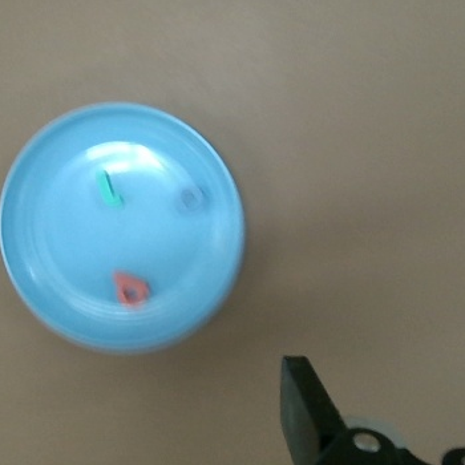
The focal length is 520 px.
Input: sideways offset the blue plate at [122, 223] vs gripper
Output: 0.024 meters to the left.
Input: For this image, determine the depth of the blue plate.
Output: 0.427 meters from the camera.
